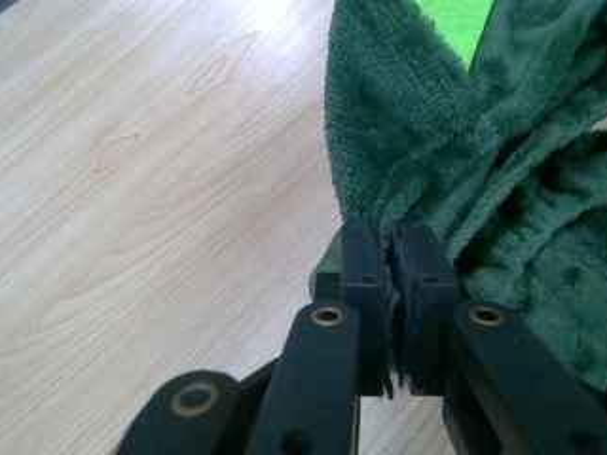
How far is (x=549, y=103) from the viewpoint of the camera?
0.125 m

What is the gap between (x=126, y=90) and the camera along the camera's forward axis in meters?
0.269

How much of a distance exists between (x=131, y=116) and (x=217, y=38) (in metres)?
0.075

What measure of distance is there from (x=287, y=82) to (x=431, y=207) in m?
0.160

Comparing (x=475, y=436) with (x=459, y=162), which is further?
(x=459, y=162)

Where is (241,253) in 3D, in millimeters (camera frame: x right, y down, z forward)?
(-30, 13, 205)

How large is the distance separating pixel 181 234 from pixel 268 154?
2.44 inches

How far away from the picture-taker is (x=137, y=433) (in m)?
0.053

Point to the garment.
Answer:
(528, 190)

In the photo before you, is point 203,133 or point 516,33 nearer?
point 516,33

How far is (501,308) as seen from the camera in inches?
2.74

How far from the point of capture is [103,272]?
216 mm

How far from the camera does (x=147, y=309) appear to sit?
202mm

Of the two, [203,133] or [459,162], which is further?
[203,133]

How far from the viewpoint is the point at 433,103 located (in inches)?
3.73

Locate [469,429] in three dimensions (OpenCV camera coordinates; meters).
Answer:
(0.027, 0.033, 0.065)

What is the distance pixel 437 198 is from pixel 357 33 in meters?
0.049

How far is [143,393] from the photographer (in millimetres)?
186
